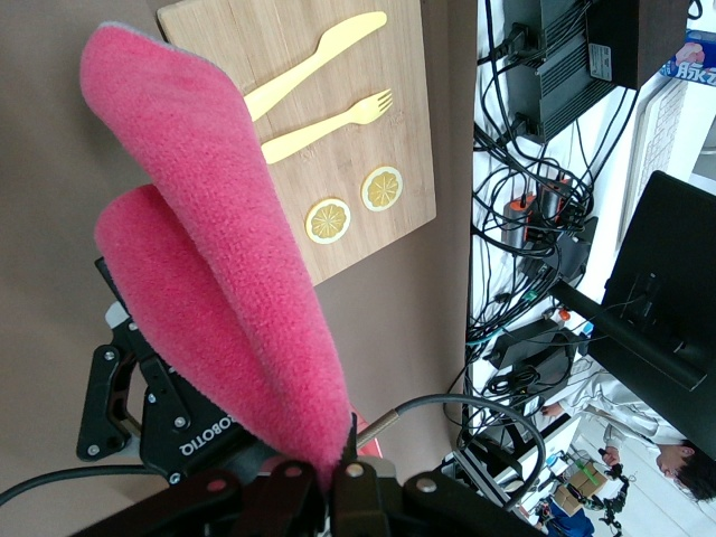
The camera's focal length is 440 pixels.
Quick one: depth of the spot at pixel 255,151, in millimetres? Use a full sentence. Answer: Seen from the camera, the spot at pixel 255,151 lies at a depth of 153 millimetres.
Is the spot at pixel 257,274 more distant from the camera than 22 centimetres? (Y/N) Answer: N
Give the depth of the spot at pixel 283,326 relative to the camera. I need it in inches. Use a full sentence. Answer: The depth of the spot at pixel 283,326 is 5 inches.
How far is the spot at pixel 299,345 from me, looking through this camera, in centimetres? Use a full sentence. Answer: The spot at pixel 299,345 has a depth from the camera of 13 centimetres.
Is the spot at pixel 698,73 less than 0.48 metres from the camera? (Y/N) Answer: N
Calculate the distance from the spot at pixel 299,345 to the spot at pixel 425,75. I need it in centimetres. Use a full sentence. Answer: Measured point to point, the spot at pixel 299,345 and the spot at pixel 425,75 are 43 centimetres apart.
